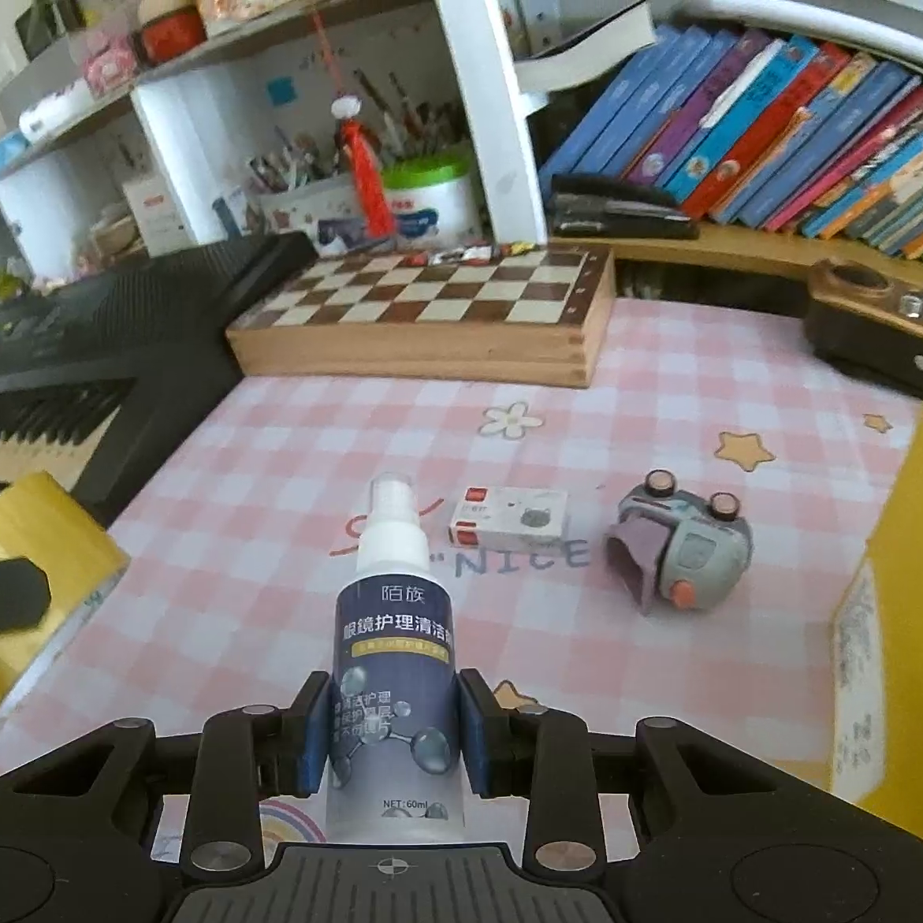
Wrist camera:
(1) If the robot grabbed at the view's centre and missed the grey toy car seen at (682, 553), which way should the next attempt move, left or right?
Solution: right
(2) Which way should I slide the picture under the crop box to centre the grey toy car seen at (682, 553), left or right?
Solution: left
